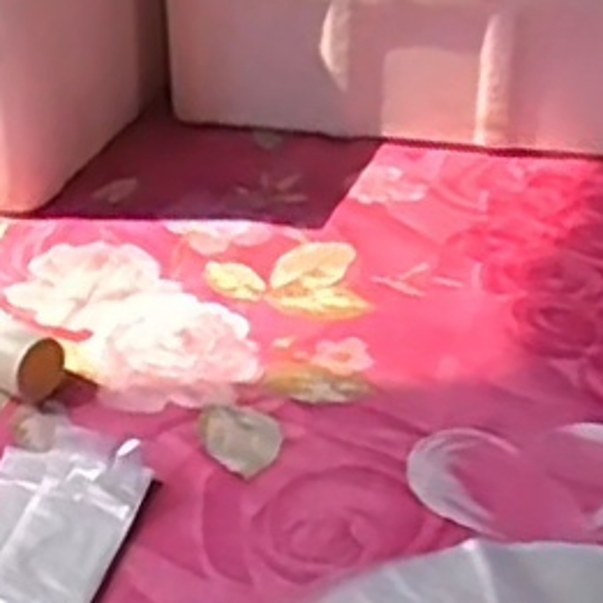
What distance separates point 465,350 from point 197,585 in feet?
0.79

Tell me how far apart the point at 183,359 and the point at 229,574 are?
18.4cm

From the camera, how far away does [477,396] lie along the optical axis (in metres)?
0.78

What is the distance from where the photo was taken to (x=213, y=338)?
0.83 meters

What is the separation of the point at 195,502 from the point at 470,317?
233 millimetres

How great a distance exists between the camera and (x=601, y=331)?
2.768ft

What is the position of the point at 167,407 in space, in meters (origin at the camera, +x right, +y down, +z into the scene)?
(-0.076, 0.060, 0.775)

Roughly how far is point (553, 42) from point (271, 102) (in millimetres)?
210

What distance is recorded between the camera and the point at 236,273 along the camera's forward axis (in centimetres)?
90.2

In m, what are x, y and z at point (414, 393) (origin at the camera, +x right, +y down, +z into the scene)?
(0.063, 0.052, 0.779)

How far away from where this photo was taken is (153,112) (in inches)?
42.01

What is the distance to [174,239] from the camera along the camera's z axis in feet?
3.07

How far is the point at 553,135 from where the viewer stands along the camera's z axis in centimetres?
104.0

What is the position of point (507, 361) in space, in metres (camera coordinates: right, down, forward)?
(0.118, 0.035, 0.804)

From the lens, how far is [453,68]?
1024 millimetres

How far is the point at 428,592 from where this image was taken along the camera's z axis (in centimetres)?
62.6

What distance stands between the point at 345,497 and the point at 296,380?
0.358 ft

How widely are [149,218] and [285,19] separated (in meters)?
0.18
